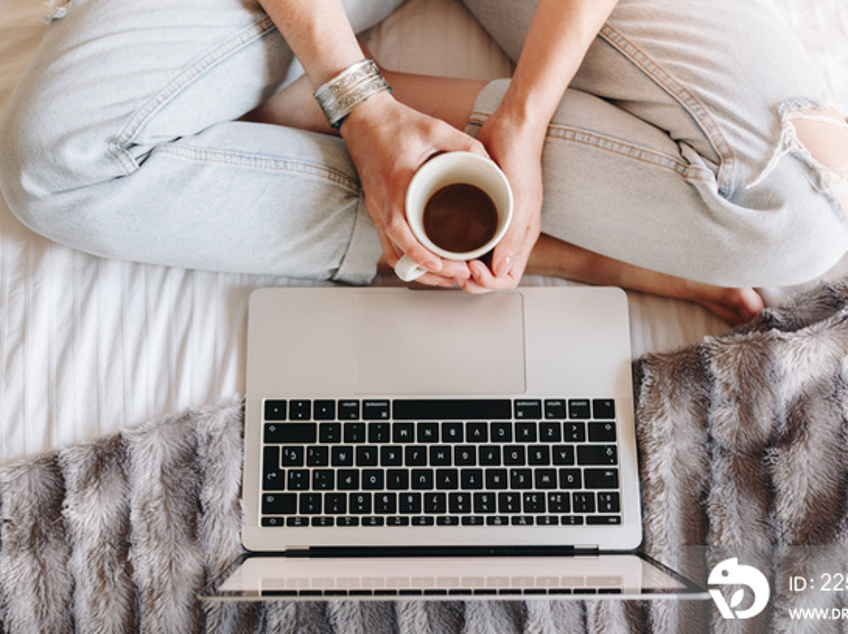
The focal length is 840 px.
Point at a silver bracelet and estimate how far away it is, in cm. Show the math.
Location: (349, 90)
Endpoints: (322, 111), (377, 69)
Span in pixels = √((377 - 322)² + (111 - 69)²) = 69 px
True span ≈ 5.2 cm
Depth = focal length × true span / span in pixels = 840 × 5.2 / 69 = 63.3 cm
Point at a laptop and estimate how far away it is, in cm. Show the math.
Location: (441, 446)
Endpoints: (245, 432), (637, 465)
Span in pixels = √((637 - 245)² + (465 - 432)²) = 393 px
True span ≈ 30.8 cm
Depth = focal length × true span / span in pixels = 840 × 30.8 / 393 = 65.8 cm
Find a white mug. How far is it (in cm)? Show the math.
Location: (447, 177)
Endpoints: (395, 271), (489, 159)
Span in pixels = √((489 - 395)² + (271 - 159)²) = 146 px
True span ≈ 10.0 cm
Depth = focal length × true span / span in pixels = 840 × 10.0 / 146 = 57.5 cm
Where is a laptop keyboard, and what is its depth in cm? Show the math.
Location: (441, 462)
Endpoints: (263, 462), (618, 462)
Span in pixels = 618 - 263 = 355 px
True span ≈ 27.7 cm
Depth = focal length × true span / span in pixels = 840 × 27.7 / 355 = 65.5 cm
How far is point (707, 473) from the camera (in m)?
0.673
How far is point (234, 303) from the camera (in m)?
0.705
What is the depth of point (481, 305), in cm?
67.7
